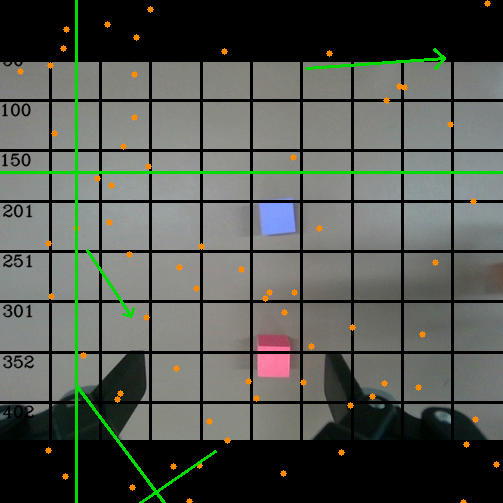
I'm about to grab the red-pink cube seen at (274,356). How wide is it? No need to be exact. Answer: 6 cm or so.
